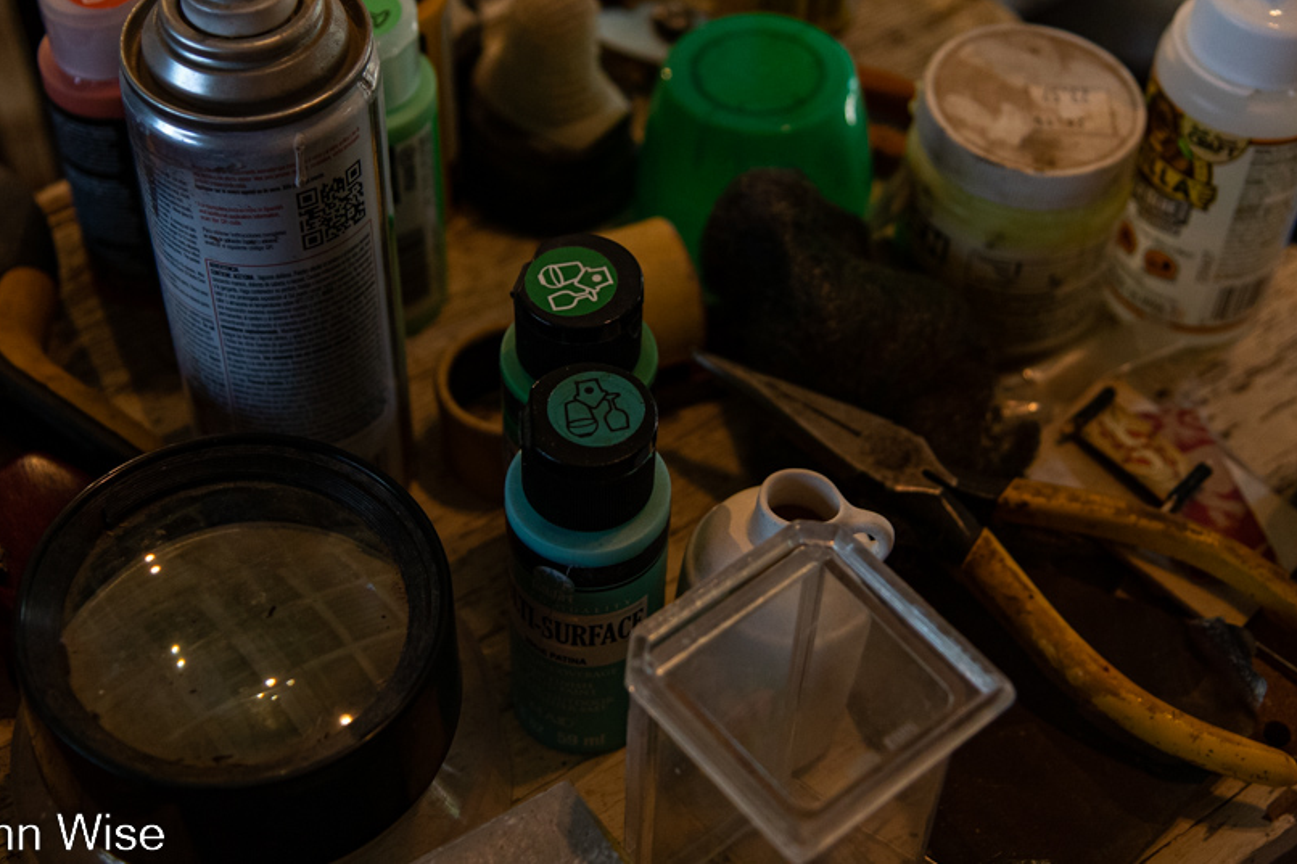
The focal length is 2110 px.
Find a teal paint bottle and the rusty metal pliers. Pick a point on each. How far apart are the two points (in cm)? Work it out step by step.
Teal paint bottle: pixel (584, 551), depth ≈ 49.5 cm
Rusty metal pliers: pixel (1011, 586), depth ≈ 53.7 cm
Difference across the image ≈ 10.8 cm
Depth difference = 53.7 − 49.5 = 4.2 cm
Total distance = √(difference across the image² + depth difference²) = √(10.8² + 4.2²) = 11.6 cm
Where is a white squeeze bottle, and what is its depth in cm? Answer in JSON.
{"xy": [1235, 124], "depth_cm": 58.6}
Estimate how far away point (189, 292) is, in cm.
52.1
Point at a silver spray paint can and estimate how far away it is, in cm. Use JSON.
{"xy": [271, 195], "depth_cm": 49.4}
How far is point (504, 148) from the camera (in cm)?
65.9
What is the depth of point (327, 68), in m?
0.49
